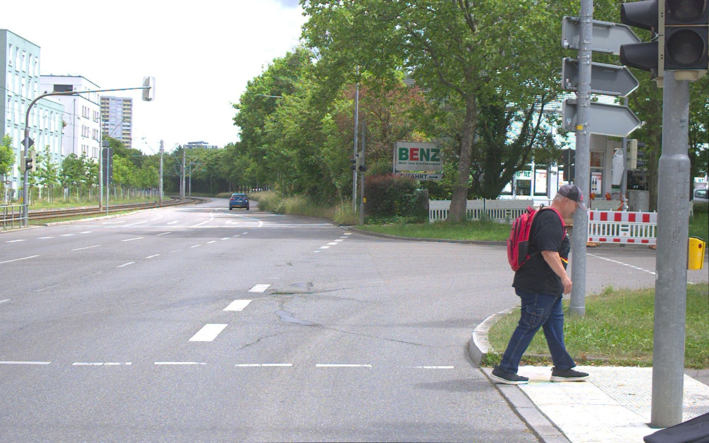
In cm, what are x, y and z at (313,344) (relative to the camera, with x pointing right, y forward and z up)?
(-39, 1266, -127)

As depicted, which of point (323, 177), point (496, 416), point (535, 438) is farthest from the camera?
point (323, 177)

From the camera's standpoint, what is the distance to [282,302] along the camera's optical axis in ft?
56.3

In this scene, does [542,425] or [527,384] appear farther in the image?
[527,384]

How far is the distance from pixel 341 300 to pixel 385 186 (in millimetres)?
36062

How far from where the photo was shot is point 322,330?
1401 cm

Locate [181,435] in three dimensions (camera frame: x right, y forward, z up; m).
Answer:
(-1.09, 8.04, -1.38)

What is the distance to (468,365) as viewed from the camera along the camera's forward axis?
11416 mm

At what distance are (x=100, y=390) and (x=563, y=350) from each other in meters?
3.62

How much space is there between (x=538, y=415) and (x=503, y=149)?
45403 millimetres

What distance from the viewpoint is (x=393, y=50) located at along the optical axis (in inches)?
1868

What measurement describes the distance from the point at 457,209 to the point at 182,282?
2968 centimetres

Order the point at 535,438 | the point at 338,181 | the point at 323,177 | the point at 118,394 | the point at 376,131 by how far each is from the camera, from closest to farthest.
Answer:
the point at 535,438 → the point at 118,394 → the point at 376,131 → the point at 338,181 → the point at 323,177

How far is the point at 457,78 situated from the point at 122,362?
128ft

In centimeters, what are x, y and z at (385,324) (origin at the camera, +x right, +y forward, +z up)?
(39, 1452, -123)

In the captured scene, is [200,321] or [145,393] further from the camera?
[200,321]

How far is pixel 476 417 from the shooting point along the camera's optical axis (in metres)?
8.77

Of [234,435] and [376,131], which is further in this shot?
[376,131]

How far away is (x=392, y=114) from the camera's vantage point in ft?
198

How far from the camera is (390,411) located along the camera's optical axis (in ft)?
29.5

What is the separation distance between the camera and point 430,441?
7.95 meters

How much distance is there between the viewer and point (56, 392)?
31.7 ft

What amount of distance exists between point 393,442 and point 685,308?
8386mm
